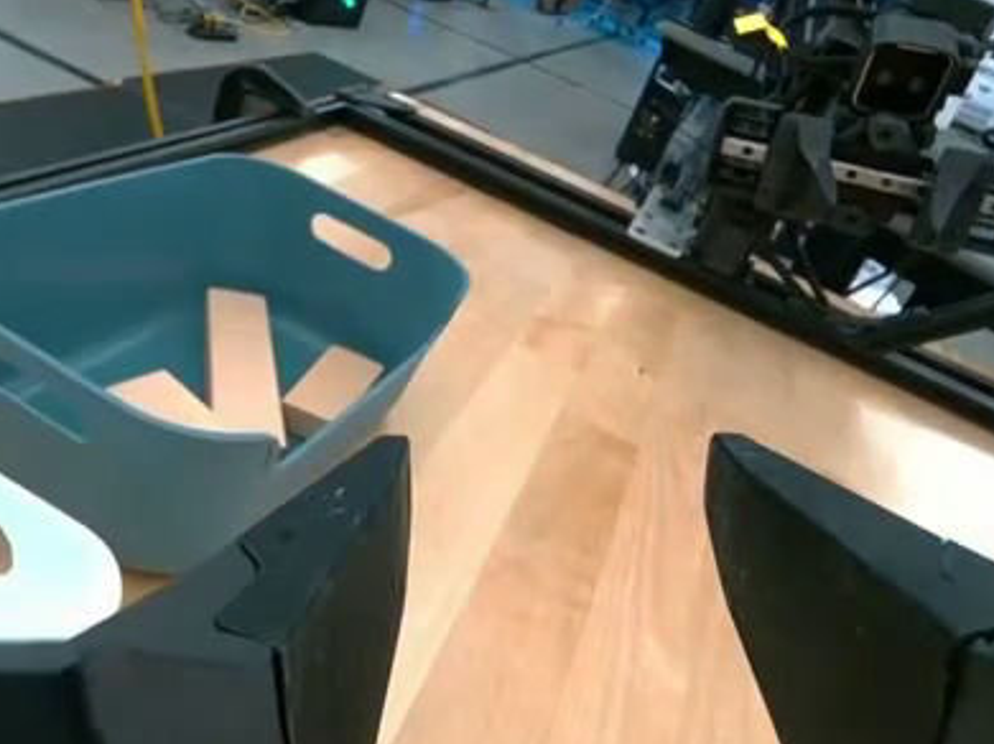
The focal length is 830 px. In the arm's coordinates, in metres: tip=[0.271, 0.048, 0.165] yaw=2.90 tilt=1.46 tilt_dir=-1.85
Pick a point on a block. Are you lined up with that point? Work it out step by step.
Block: at (245, 396)
Spot straight below the gripper: below the image
Offset right in the image ≈ -0.065 m
Offset up in the image ≈ 0.219 m
Image right, in the arm's axes = (cos(yaw), sin(yaw)) = (cos(2.90), sin(2.90)) = (-0.971, 0.239)
Image up, in the arm's axes = (-sin(yaw), cos(yaw)) = (-0.239, -0.971)
Move = offset right · image right + offset up · image up = -0.065 · (-0.971, 0.239) + 0.219 · (-0.239, -0.971) = (0.011, -0.228) m
Goal = tip + move = (0.271, 0.048) + (0.011, -0.228) = (0.282, -0.180) m
Length of the move = √(0.011² + (-0.228)²) = 0.228 m
Lined up (within 0.02 m)? 0.228 ≥ 0.02, so no
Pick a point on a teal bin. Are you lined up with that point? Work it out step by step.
Teal bin: at (64, 276)
Spot straight below the gripper: below the image
Offset right in the image ≈ -0.149 m
Offset up in the image ≈ 0.226 m
Image right, in the arm's axes = (cos(yaw), sin(yaw)) = (cos(2.90), sin(2.90)) = (-0.971, 0.239)
Image up, in the arm's axes = (-sin(yaw), cos(yaw)) = (-0.239, -0.971)
Move = offset right · image right + offset up · image up = -0.149 · (-0.971, 0.239) + 0.226 · (-0.239, -0.971) = (0.091, -0.255) m
Goal = tip + move = (0.271, 0.048) + (0.091, -0.255) = (0.362, -0.207) m
Length of the move = √(0.091² + (-0.255)²) = 0.271 m
Lined up (within 0.02 m)? 0.271 ≥ 0.02, so no
